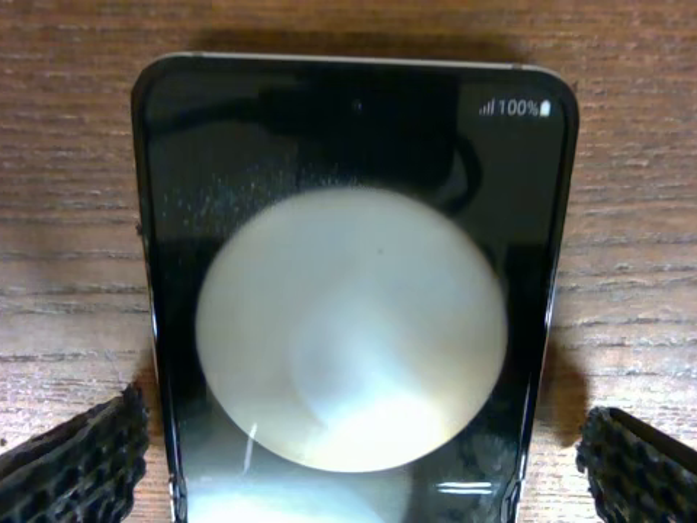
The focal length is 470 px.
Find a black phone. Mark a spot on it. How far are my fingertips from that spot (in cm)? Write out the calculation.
Where the fingertips would meet: pixel (370, 429), depth ≈ 9.5 cm
Black phone: pixel (263, 128), depth ≈ 7.6 cm
Ahead = object depth - fingertip depth = 7.6 - 9.5 = -1.9 cm
Right of the fingertips ≈ -1.7 cm
Down from the fingertips ≈ -5.5 cm
Total distance = √(ahead² + right² + down²) = √((-1.9)² + (-1.7)² + (-5.5)²) = 6.1 cm
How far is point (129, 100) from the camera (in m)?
0.07
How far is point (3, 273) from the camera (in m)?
0.09
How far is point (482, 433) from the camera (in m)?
0.09
